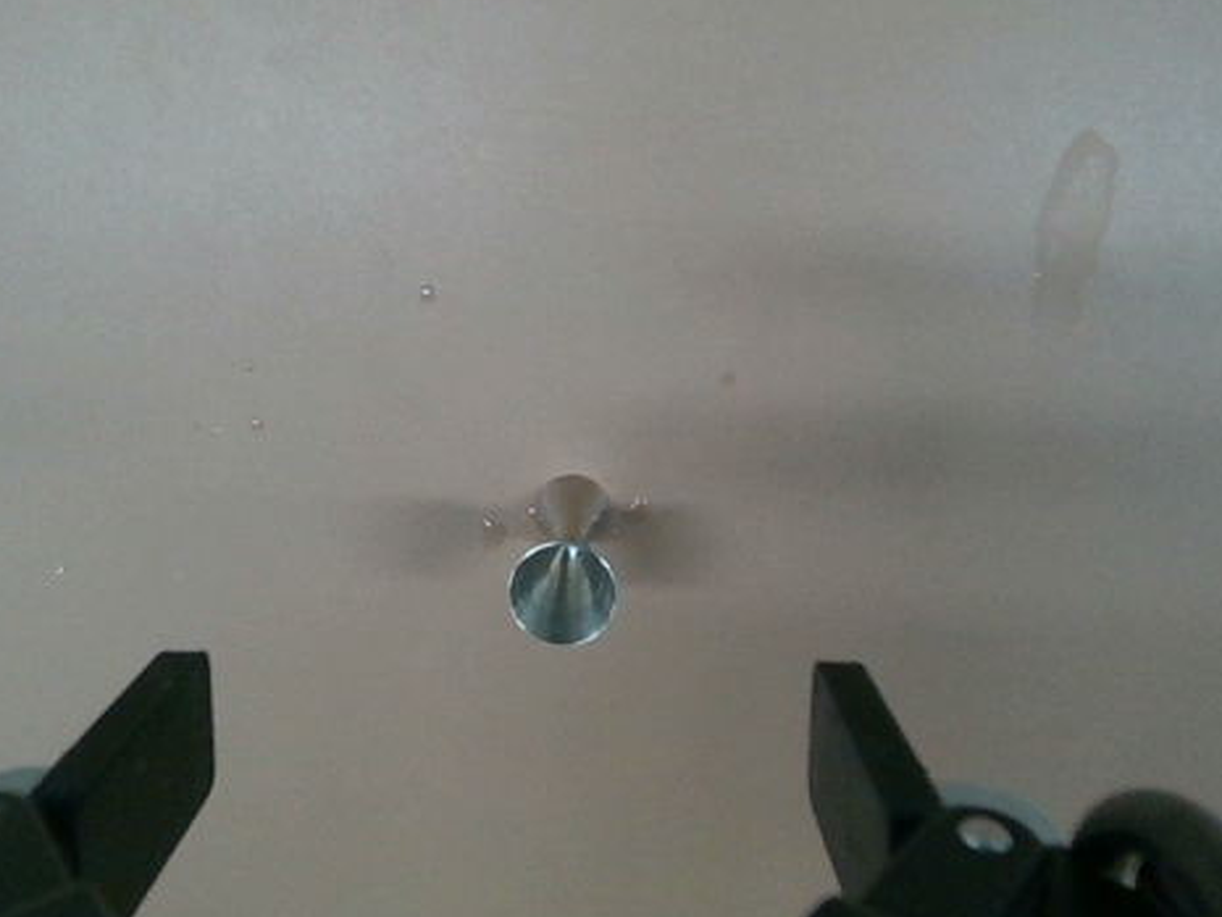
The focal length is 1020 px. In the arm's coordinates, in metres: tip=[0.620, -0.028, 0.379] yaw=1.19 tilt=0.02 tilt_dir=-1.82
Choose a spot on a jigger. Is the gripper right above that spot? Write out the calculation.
Jigger: pixel (563, 574)
Going straight down, the gripper lands at: (573, 376)
Gap right in the image ~ -0.003 m
Gap up in the image ~ -0.076 m
Image right, in the arm's axes = (cos(yaw), sin(yaw)) = (cos(1.19), sin(1.19)) = (0.372, 0.928)
Image up, in the arm's axes = (-sin(yaw), cos(yaw)) = (-0.928, 0.372)
Move = gap right * image right + gap up * image up = -0.003 * (0.372, 0.928) + (-0.076) * (-0.928, 0.372) = (0.069, -0.031) m
New position = tip + move = (0.620, -0.028) + (0.069, -0.031) = (0.689, -0.059) m
Length of the move = sqrt(0.069**2 + (-0.031)**2) = 0.076 m
Lined up (within 0.02 m)? 0.076 >= 0.02, so no
